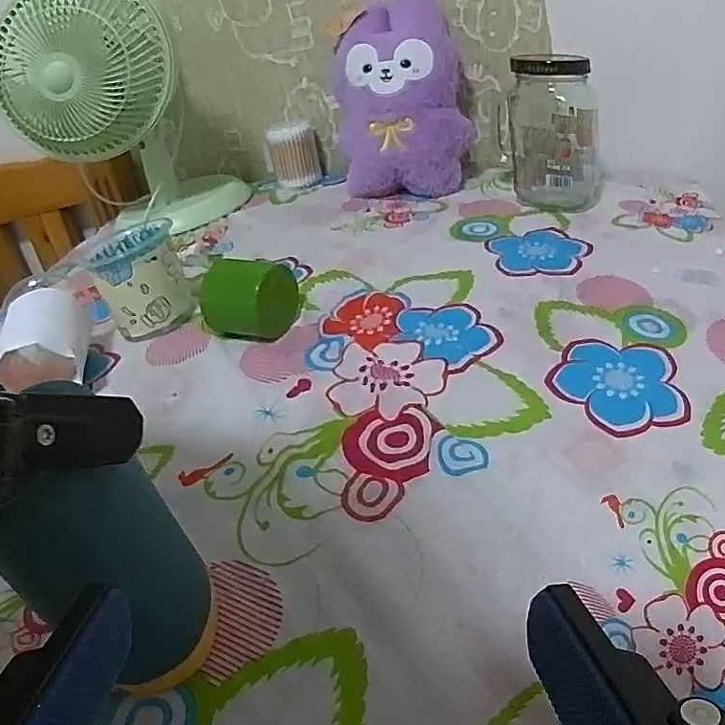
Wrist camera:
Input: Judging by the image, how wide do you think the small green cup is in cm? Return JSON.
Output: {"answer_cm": 6.8}
